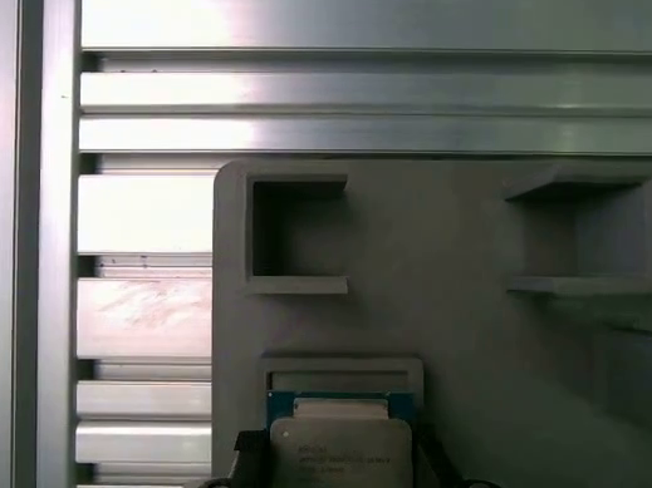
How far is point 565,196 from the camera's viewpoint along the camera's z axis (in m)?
0.173

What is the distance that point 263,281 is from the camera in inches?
5.69

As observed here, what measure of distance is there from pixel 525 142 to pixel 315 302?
102mm

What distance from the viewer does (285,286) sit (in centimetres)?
14.5

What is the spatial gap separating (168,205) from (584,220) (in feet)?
0.504

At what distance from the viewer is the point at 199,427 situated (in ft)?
0.615

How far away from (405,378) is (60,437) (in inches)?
5.24

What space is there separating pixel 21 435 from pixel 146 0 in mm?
176

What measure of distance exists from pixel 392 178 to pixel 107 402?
13.8 cm

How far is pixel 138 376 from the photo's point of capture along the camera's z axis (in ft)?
0.621

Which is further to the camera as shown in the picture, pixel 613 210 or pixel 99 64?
pixel 99 64

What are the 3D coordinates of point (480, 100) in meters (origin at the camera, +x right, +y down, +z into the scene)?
(0.060, -0.056, 0.197)

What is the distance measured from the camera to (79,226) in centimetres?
19.0

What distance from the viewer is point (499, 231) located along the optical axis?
0.187m

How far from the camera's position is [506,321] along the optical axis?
7.31 inches

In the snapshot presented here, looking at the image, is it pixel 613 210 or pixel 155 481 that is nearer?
pixel 613 210

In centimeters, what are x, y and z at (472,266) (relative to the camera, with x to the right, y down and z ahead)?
(5.4, 0.8, 18.6)

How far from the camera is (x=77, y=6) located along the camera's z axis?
19.3 cm

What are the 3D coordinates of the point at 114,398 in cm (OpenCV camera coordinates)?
(-8.1, 6.0, 18.7)

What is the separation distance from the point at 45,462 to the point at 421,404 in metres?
0.144

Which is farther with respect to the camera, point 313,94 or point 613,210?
point 313,94
